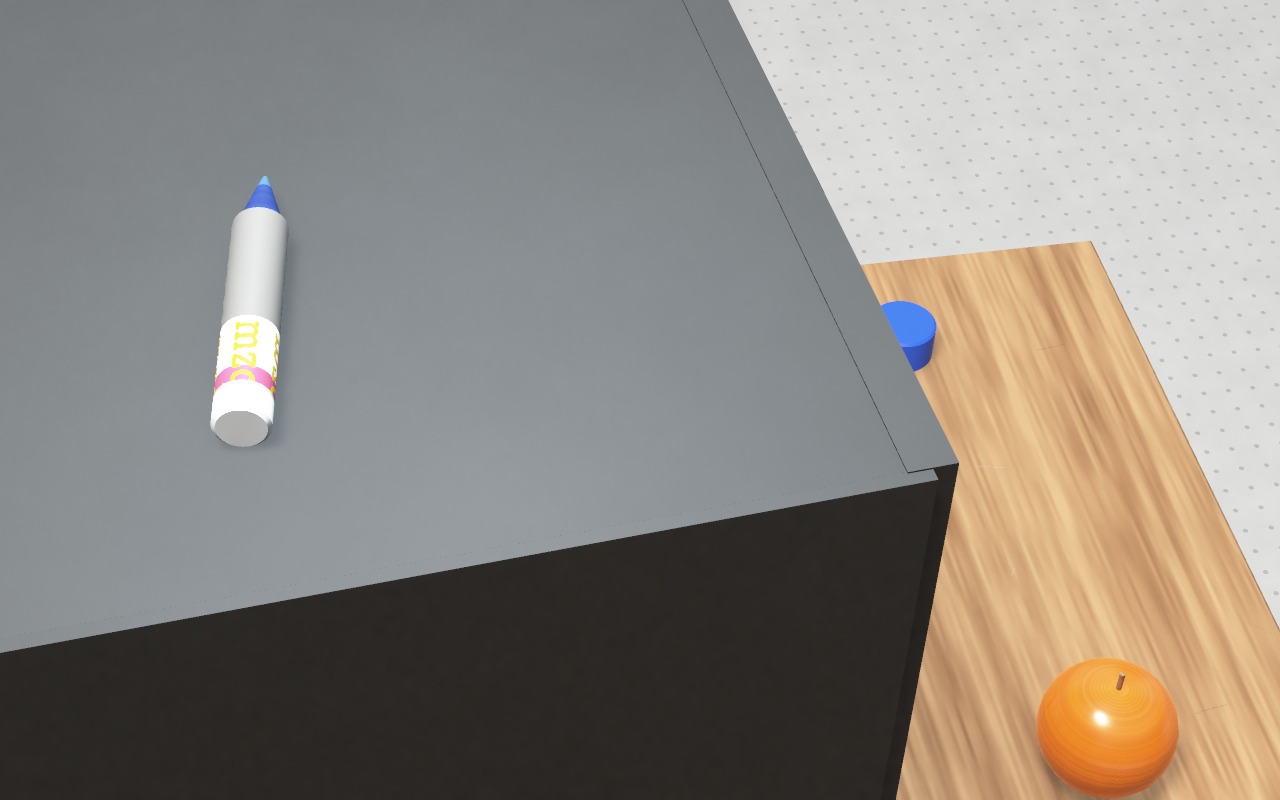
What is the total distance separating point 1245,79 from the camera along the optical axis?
295.6cm

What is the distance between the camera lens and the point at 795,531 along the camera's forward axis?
1.759 feet

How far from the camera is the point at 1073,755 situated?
3.265 feet

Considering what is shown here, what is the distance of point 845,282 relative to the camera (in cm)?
58.3

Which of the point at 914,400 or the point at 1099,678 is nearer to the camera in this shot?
the point at 914,400

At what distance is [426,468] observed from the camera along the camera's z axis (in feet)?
1.753

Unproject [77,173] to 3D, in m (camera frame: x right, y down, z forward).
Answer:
(-0.148, -0.060, 0.604)

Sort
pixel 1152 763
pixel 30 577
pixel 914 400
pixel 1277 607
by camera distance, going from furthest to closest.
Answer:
pixel 1277 607 → pixel 1152 763 → pixel 914 400 → pixel 30 577

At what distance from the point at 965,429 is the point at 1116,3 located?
2013 millimetres

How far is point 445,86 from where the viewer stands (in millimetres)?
635

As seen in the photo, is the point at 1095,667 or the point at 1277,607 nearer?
the point at 1095,667

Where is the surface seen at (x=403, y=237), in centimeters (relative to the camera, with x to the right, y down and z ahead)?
(-6.1, -4.2, 59.1)

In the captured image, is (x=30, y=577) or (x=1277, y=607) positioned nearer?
(x=30, y=577)

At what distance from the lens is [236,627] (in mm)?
507

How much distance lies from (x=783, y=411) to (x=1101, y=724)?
488 mm

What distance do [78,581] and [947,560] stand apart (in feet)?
2.209

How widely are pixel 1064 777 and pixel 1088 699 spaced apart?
0.126 ft

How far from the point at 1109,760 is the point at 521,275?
504mm

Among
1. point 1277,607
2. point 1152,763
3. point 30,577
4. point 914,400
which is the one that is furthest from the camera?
point 1277,607

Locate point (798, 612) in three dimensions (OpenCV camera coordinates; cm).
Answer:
(3.8, 5.2, 55.8)

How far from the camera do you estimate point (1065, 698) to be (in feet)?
3.287

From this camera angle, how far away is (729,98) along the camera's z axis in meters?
0.635

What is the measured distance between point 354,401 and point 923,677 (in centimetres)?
57.3
